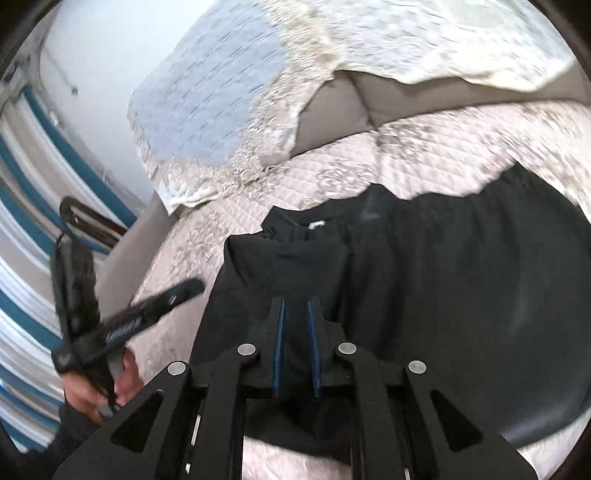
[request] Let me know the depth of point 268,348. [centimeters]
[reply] 8.2 cm
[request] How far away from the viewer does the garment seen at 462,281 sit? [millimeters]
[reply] 136 mm
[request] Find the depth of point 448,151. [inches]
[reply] 10.2 in
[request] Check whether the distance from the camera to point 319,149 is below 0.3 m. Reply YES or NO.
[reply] NO
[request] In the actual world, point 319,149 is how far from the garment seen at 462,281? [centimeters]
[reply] 42.2 cm
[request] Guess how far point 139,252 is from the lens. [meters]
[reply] 0.635 m
